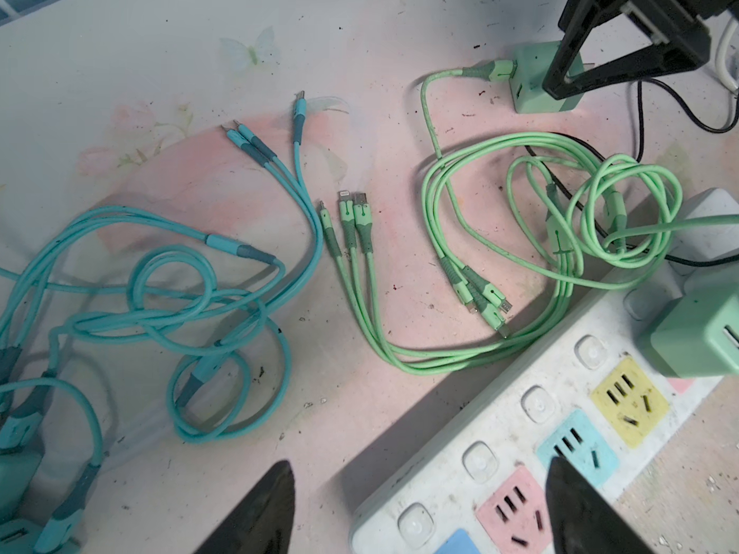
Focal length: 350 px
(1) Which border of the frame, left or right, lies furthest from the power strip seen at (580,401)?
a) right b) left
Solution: b) left
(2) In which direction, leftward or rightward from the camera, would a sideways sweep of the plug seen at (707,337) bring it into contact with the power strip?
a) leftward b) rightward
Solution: a) leftward
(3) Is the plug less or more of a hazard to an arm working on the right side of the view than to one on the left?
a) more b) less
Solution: a) more
